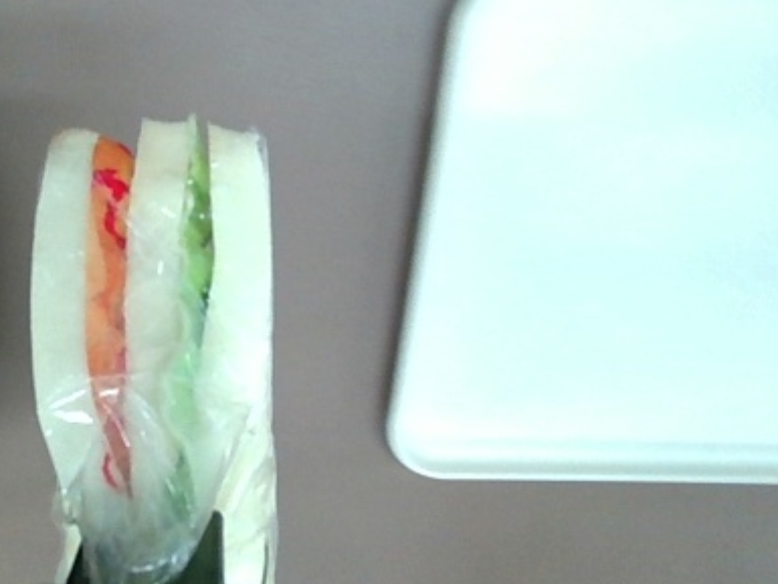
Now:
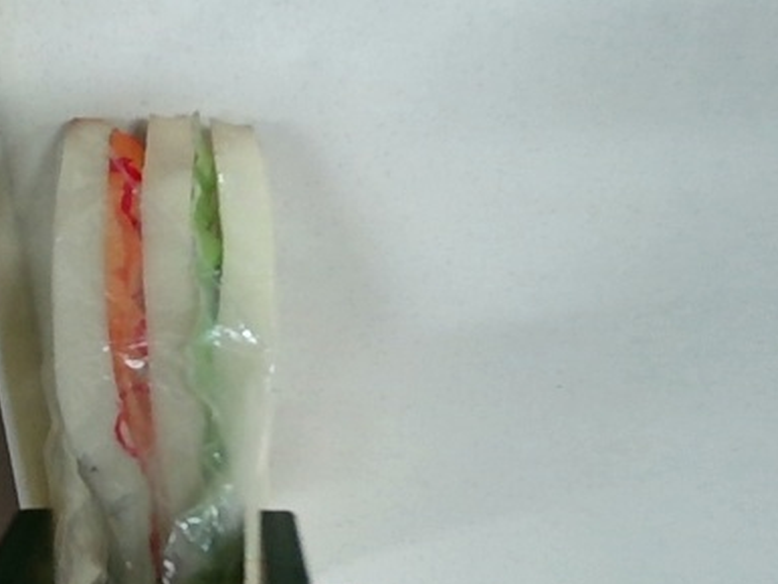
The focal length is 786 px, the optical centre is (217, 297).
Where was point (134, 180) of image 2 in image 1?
moved
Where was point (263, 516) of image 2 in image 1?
on the gripper
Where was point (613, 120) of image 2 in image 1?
out of view
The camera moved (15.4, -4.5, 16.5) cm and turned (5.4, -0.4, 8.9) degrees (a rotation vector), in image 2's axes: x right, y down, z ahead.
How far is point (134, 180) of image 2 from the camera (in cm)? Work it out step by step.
In image 1: it moved, so can't triangulate
Depth ≈ 16.5 cm
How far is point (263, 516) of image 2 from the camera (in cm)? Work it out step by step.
In image 1: it moves with the camera, so can't triangulate
Depth ≈ 15.1 cm
